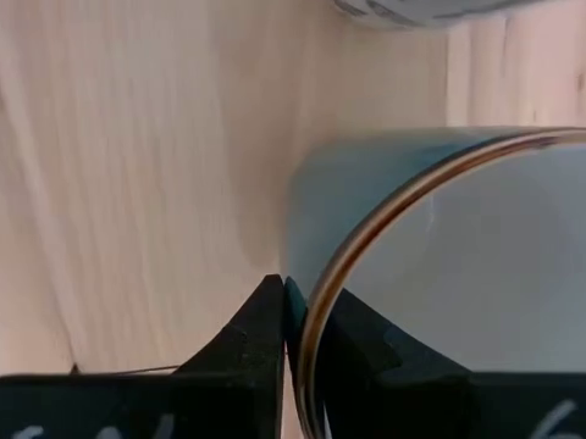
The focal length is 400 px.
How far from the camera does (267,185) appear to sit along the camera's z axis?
0.656 ft

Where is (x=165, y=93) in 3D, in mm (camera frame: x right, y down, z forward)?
(-60, -59, 180)

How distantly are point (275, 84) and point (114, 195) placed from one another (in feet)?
0.31

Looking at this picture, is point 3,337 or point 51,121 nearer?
point 51,121

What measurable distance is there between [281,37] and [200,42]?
3.7 cm

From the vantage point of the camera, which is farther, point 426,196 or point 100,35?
point 100,35

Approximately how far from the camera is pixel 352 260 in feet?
0.28

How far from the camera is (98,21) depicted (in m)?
0.17

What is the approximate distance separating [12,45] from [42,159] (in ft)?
0.17

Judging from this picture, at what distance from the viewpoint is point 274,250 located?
209 mm

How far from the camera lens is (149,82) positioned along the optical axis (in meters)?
0.18

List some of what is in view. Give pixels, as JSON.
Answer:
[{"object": "pale white-blue mug", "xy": [486, 244]}]

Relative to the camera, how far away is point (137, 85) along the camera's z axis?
0.18 m

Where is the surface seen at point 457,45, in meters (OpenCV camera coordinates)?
(0.081, -0.086, 0.201)

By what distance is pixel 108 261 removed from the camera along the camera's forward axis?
196mm

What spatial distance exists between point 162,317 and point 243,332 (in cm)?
15.7

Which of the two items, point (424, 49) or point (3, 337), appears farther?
point (3, 337)

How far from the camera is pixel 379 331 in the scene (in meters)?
0.07
